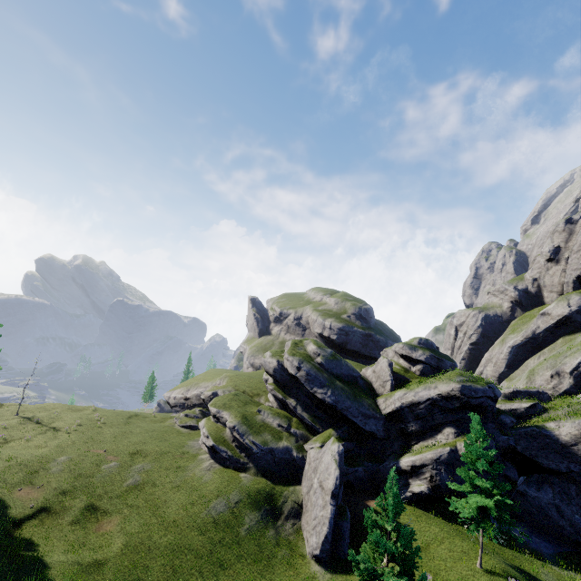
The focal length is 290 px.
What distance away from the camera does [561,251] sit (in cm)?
6288

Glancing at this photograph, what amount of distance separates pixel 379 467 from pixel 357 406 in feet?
22.3

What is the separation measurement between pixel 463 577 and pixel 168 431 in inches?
1406

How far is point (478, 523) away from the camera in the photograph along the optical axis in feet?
68.0

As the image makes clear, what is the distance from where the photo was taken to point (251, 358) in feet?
218

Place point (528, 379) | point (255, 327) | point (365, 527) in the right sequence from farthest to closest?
point (255, 327) > point (528, 379) > point (365, 527)

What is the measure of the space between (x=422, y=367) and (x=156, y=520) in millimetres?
34375

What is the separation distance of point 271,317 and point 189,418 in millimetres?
35029

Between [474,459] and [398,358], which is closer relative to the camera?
[474,459]

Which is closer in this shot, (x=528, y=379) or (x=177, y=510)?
(x=177, y=510)

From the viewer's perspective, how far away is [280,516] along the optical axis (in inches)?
1118

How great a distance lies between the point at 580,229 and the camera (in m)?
62.7

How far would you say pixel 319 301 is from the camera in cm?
7531

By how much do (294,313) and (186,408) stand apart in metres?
31.8

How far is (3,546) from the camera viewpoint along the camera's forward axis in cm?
1898

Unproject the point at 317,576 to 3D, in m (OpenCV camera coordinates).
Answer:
(2.12, 22.59, 22.98)

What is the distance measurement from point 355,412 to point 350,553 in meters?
19.3

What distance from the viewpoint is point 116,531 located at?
77.4ft

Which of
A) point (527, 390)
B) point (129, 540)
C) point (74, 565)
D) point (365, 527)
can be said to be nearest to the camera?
point (74, 565)

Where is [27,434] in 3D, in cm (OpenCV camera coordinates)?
(-3127, 1712, 3456)

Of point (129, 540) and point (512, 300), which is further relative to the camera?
point (512, 300)

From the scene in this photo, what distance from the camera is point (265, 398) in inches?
1722

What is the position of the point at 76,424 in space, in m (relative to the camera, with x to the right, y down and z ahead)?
(-28.49, 17.85, 38.72)
